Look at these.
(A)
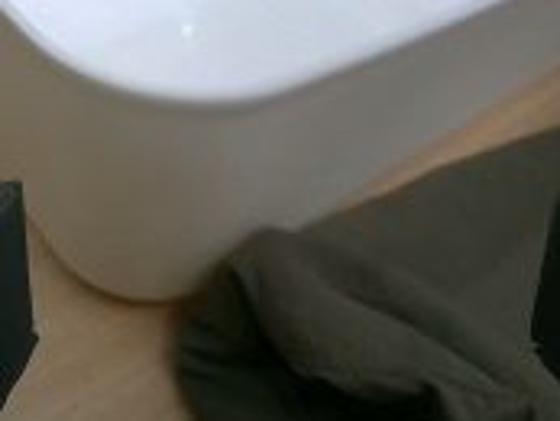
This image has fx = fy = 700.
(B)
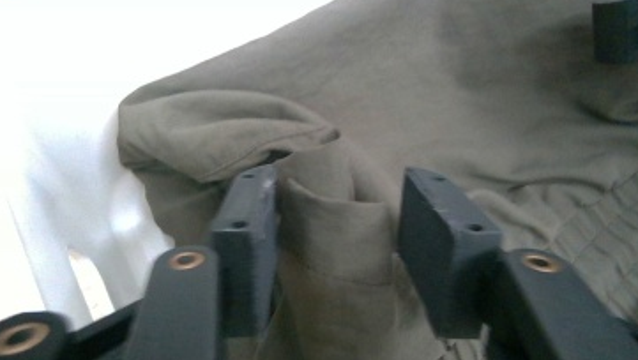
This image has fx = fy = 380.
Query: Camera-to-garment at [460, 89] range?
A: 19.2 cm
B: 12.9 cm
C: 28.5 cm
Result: A: 19.2 cm
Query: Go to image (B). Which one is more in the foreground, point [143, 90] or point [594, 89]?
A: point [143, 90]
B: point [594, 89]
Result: A: point [143, 90]
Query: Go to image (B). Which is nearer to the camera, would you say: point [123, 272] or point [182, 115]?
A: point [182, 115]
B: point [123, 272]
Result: A: point [182, 115]
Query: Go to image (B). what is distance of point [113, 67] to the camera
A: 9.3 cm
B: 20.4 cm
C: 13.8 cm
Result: B: 20.4 cm
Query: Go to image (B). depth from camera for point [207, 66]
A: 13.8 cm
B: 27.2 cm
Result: A: 13.8 cm
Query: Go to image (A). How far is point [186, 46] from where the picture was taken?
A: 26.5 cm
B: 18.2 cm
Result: A: 26.5 cm
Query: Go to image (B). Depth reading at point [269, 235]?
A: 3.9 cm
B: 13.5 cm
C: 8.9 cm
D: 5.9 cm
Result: C: 8.9 cm
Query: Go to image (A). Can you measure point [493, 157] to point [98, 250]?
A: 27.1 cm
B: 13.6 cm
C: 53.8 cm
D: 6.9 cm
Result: B: 13.6 cm
